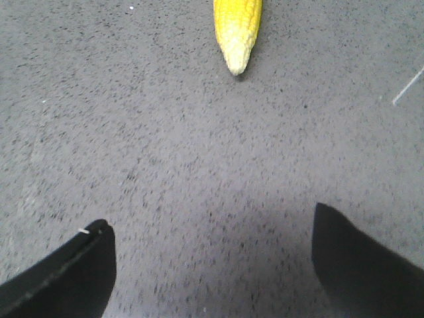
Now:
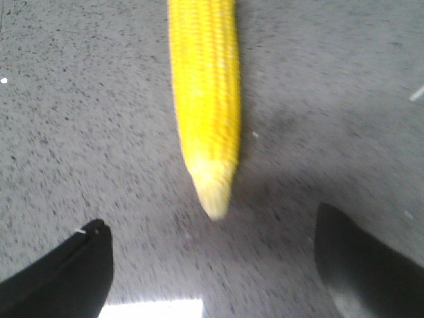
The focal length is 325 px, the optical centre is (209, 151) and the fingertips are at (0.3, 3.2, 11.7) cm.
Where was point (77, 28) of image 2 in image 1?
out of view
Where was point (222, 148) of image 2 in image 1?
[248, 20]
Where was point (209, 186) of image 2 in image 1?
[236, 47]
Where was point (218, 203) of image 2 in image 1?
[241, 59]
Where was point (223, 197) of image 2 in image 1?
[244, 56]
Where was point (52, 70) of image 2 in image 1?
out of view
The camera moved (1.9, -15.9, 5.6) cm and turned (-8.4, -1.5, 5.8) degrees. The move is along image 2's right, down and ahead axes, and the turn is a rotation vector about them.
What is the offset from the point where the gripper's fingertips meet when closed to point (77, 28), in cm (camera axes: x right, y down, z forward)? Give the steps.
Same point in image 1: out of view, so can't triangulate
Depth: about 28.2 cm
Right of the camera: about -11.3 cm
Down from the camera: about -10.5 cm
From the fingertips = (right, down, depth) - fingertips = (-11.3, -10.5, 28.2) - (0.3, 3.2, 11.7) = (-11.6, -13.7, 16.5) cm
Would closing now pinch that exact spot? no
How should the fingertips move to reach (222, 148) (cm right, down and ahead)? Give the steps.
Same point in image 1: (248, 20)
Lens distortion: small
With the camera's turn undone = (248, 20) rotated by (8.4, 1.5, -5.8) degrees = (243, -44)
Parallax in y = -44 - 148 = -192 px
Pixels from centre = -44 - 151 = -195 px
Depth = (focal length * move down - pixels from centre * move ahead) / parallax = (325 * (-15.9) - (-195) * 5.6) / (-192) = (-5167.5 - (-1092)) / (-192) = -4075.5 / (-192) = 21.2 cm
Right of the camera = (x - centre x) * depth / focal length = (222 - 209) * 21.2 / 325 = 0.8 cm
Down from the camera = (y - centre y) * depth / focal length = (148 - 151) * 21.2 / 325 = -0.2 cm
From the fingertips = (right, down, depth) - fingertips = (0.8, -0.2, 21.2) - (0.3, 3.2, 11.7) = (0.5, -3.4, 9.5) cm
Would closing now pinch that exact spot? no
